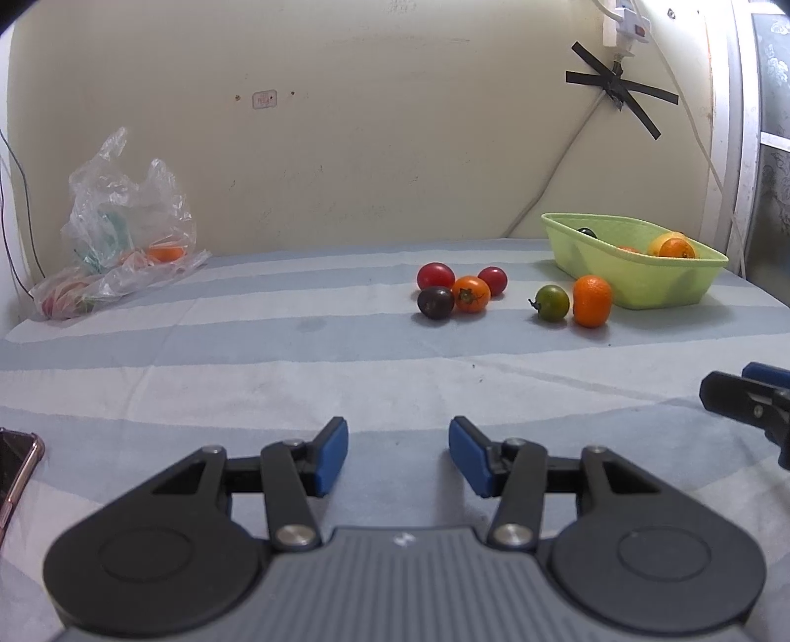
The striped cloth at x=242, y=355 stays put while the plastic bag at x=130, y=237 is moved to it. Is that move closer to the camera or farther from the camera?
closer
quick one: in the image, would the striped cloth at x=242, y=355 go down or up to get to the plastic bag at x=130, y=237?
up
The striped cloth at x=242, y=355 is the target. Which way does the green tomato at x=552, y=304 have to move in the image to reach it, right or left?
left
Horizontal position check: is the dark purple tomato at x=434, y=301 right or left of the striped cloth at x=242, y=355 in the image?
right
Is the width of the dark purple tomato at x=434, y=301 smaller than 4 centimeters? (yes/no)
yes
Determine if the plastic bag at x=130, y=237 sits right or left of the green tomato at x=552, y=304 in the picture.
left
